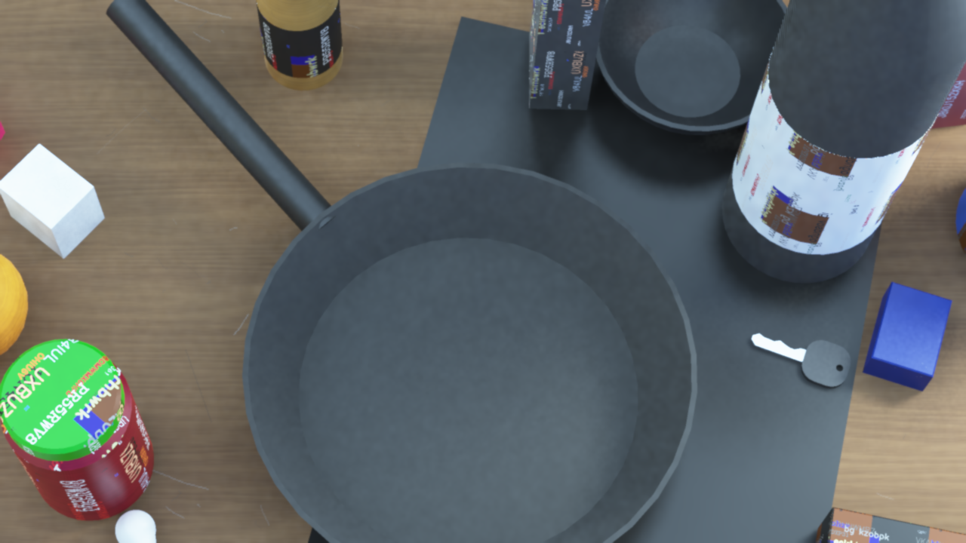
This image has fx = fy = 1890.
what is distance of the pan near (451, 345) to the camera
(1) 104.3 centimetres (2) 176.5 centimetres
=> (1) 104.3 centimetres
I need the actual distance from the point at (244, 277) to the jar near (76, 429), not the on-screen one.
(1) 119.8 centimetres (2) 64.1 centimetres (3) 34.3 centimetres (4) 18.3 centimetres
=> (4) 18.3 centimetres
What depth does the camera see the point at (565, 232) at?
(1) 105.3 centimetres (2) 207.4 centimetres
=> (1) 105.3 centimetres
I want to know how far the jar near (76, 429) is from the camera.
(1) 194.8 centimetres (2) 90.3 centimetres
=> (2) 90.3 centimetres
